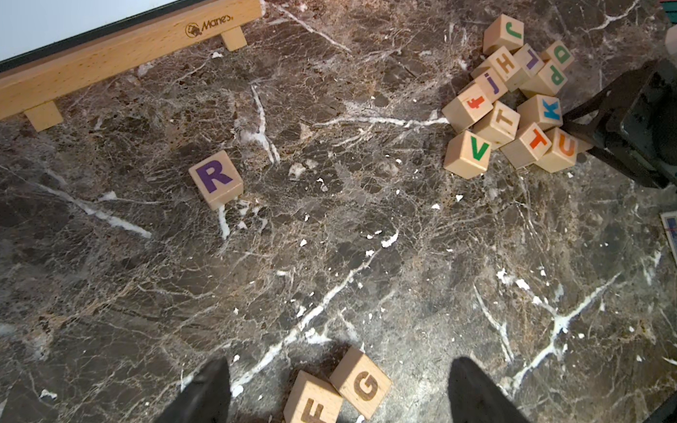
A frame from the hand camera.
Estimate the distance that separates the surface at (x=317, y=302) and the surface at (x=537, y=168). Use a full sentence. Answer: Going straight from the surface at (x=317, y=302) to the surface at (x=537, y=168) covers 27.7 cm.
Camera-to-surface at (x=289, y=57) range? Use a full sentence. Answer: From the viewpoint of this photo, the surface at (x=289, y=57) is 30.3 cm away.
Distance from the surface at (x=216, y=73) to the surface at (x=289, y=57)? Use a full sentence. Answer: The direct distance between the surface at (x=289, y=57) and the surface at (x=216, y=73) works out to 6.9 cm.
